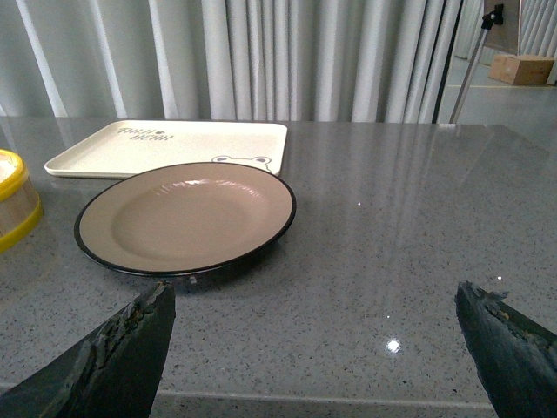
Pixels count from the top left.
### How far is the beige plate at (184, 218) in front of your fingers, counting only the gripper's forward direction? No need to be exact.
27cm

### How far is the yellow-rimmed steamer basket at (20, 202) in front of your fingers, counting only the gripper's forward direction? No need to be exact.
27cm

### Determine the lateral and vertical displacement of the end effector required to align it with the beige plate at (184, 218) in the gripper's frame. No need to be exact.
left: 12cm, then down: 14cm

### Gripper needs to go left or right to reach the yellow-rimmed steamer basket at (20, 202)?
left

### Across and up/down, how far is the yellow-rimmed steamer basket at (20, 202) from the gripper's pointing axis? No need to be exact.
left: 31cm, then down: 12cm

